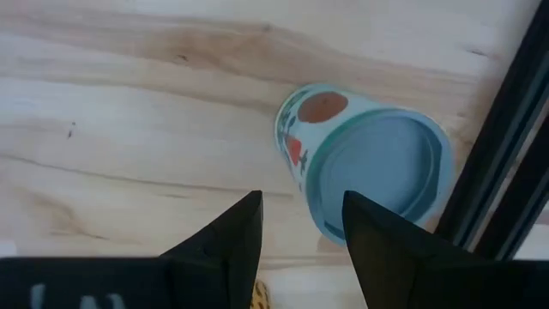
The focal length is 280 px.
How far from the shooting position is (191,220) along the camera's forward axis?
20.0 centimetres

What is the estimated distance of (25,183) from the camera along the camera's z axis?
0.171m

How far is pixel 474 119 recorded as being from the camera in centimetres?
20.7

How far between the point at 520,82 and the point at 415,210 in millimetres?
136

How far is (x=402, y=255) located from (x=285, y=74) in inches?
5.25

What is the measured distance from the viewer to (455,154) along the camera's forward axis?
0.215 meters

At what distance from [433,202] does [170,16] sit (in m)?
0.166

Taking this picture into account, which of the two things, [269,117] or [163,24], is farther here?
[269,117]

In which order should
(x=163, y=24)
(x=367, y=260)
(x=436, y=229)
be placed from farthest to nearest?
1. (x=436, y=229)
2. (x=163, y=24)
3. (x=367, y=260)

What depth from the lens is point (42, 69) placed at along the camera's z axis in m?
0.150

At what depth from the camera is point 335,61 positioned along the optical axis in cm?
17.4

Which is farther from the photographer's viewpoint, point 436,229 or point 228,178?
point 436,229

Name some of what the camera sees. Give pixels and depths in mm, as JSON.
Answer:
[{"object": "frame rail", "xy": [506, 129], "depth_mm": 198}]

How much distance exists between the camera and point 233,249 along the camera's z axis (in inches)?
2.39

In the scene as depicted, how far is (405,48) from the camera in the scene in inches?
7.03

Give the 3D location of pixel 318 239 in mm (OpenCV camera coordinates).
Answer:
(31, 67, 225)

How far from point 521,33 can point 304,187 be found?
19.4cm

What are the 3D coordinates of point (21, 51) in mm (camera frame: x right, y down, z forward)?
(-137, -55, 146)
